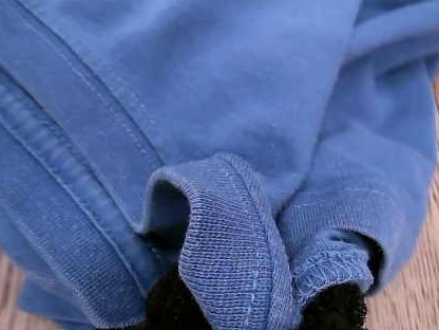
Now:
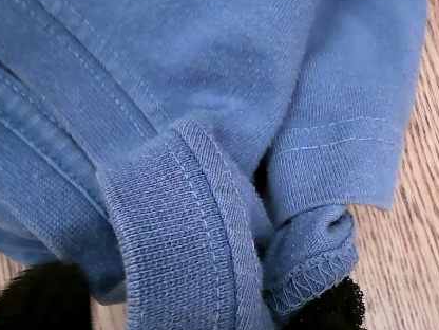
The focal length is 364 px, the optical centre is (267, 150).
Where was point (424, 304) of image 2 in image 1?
out of view
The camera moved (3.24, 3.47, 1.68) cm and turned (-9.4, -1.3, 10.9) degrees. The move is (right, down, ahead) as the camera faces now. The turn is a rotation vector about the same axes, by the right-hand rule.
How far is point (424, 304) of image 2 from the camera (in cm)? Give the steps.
In image 1: out of view, so can't triangulate
Estimated depth ≈ 13.1 cm
